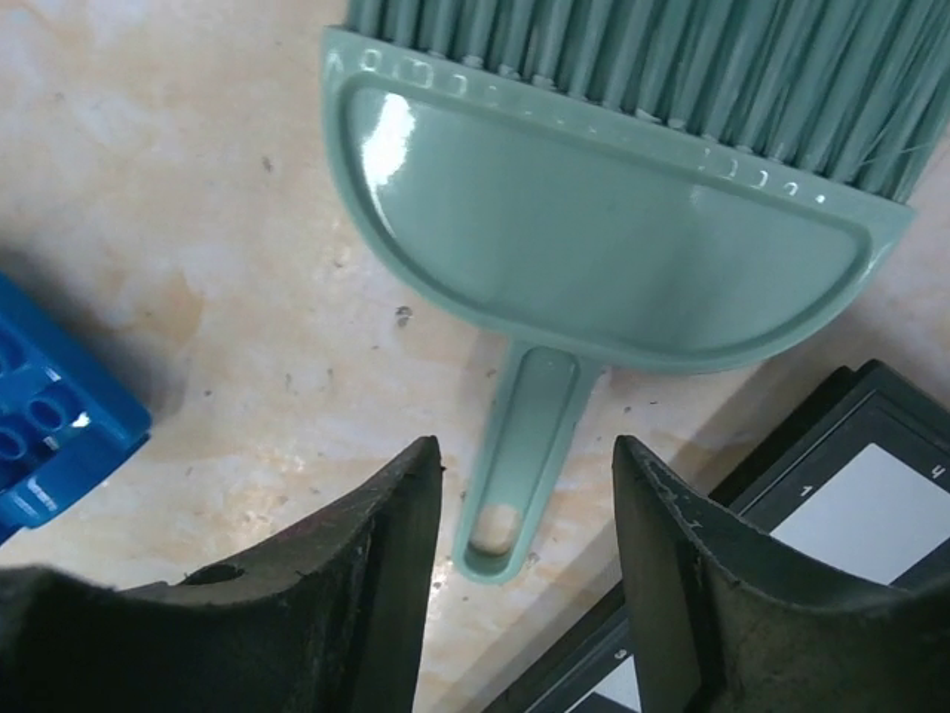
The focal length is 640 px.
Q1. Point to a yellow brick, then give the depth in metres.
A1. I don't see any yellow brick in this image.

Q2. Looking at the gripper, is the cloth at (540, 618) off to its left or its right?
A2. I can't tell, because I don't see any cloth.

Q3. Measured only along the gripper's pointing direction, how far away from the fingertips is the brush at (612, 239)? (Unit: metres)
A3. 0.032 m

